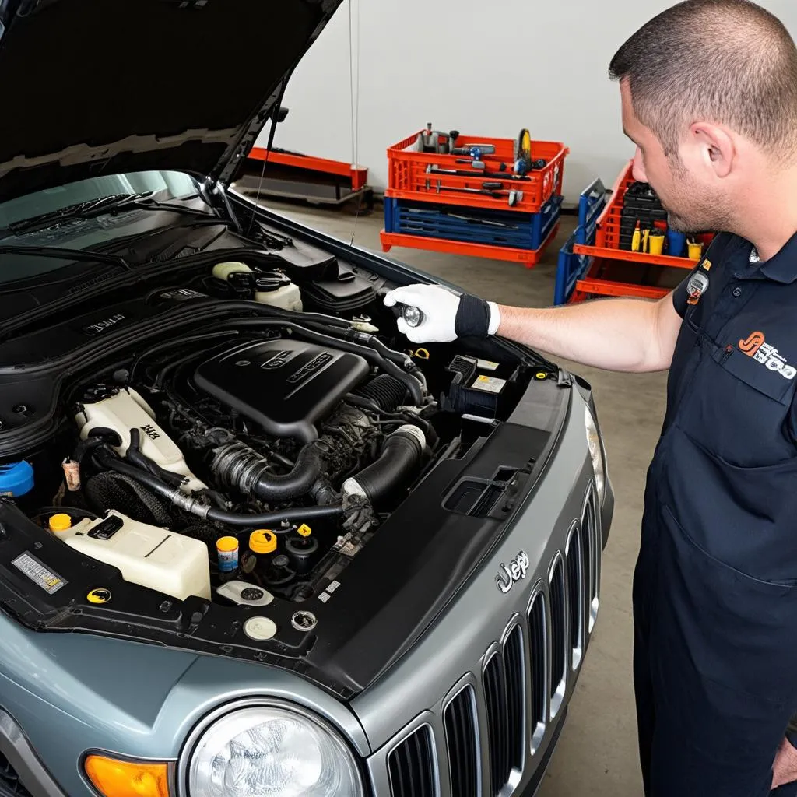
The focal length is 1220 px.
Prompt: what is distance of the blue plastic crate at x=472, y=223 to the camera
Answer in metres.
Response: about 4.3 metres

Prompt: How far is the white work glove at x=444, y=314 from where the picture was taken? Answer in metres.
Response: about 2.1 metres

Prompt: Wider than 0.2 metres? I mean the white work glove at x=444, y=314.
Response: no

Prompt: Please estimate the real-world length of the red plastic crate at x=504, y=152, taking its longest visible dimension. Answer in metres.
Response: about 0.6 metres

